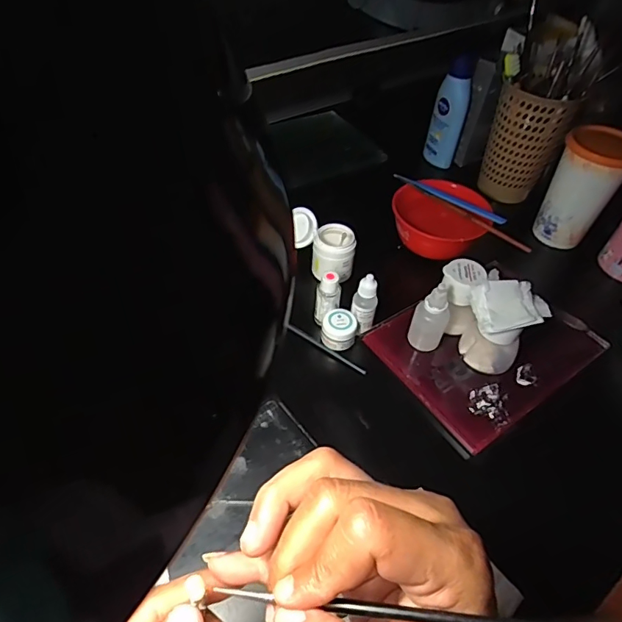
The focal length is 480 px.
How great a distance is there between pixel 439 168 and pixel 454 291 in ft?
1.059

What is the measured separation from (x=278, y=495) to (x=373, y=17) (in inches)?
20.92

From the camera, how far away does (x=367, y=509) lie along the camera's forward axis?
0.168 meters

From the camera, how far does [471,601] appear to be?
0.169 metres

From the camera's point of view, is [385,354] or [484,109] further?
[484,109]

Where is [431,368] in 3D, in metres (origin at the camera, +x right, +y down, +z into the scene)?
(0.112, 0.054, 0.446)

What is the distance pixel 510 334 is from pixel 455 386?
0.068 metres

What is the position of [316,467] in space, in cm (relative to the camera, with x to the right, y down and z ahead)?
(0.2, 6.8, 20.8)

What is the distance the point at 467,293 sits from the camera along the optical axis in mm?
422

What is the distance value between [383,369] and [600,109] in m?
0.442

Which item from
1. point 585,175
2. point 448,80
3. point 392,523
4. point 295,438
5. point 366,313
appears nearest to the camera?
point 392,523

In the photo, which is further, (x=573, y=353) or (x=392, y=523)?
(x=573, y=353)

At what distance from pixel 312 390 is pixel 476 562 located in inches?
10.25

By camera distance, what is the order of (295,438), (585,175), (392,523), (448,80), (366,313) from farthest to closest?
(448,80), (585,175), (366,313), (295,438), (392,523)

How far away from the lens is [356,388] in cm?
43.3

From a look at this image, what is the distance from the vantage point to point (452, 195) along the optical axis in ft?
1.800

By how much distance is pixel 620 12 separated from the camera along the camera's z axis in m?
0.888

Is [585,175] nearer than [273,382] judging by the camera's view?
No

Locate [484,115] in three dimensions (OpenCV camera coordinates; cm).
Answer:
(22.7, -25.5, 62.5)

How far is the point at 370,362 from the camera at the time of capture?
452 millimetres

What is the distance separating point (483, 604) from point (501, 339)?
275mm

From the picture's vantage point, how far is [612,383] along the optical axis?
18.67 inches

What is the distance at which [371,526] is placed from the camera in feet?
0.539
